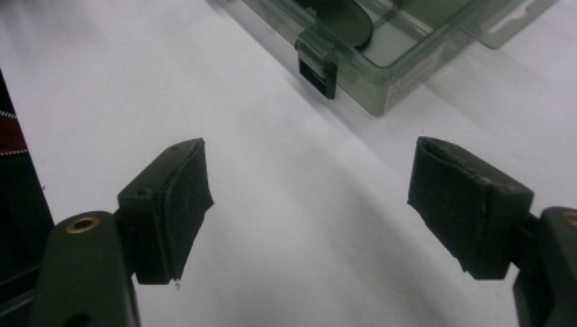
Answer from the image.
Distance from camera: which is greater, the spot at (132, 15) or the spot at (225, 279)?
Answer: The spot at (132, 15) is the farther one.
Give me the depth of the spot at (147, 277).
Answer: Approximately 73 mm.
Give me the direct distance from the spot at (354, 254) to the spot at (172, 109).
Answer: Close to 138 mm.
